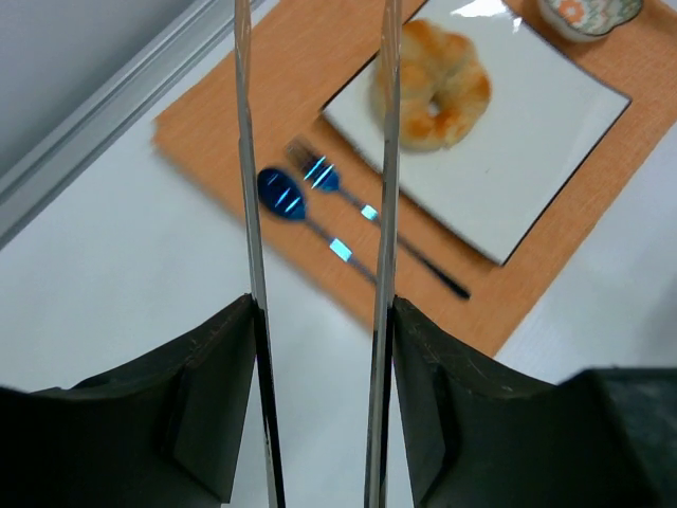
Operator: Would a small move of the gripper to the camera's right take it farther from the croissant?
Robot: No.
Operator: Facing the same way as the lens, would the croissant be off to your left or right?
Robot: Right.
